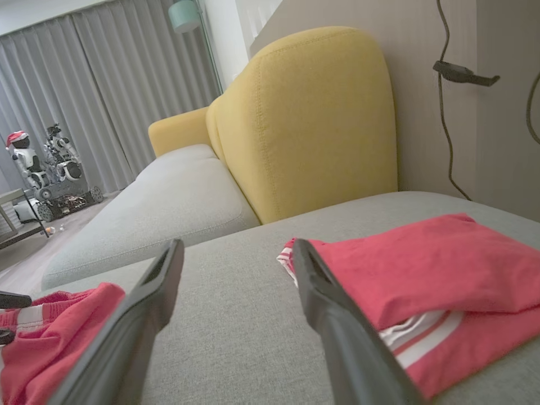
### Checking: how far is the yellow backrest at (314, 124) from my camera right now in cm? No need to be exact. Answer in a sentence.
The camera is 57cm from the yellow backrest at (314, 124).

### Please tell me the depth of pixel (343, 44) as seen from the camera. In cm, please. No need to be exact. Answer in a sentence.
It's roughly 56cm from the lens.

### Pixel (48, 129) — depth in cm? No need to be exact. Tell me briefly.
293cm or so.

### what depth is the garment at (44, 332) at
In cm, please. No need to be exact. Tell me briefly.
About 18cm.

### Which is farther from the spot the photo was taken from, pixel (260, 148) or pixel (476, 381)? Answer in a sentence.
Pixel (260, 148) is more distant.

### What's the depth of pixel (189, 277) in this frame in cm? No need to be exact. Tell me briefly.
About 34cm.

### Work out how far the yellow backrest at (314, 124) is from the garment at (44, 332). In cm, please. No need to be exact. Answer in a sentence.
It comes to 53cm.

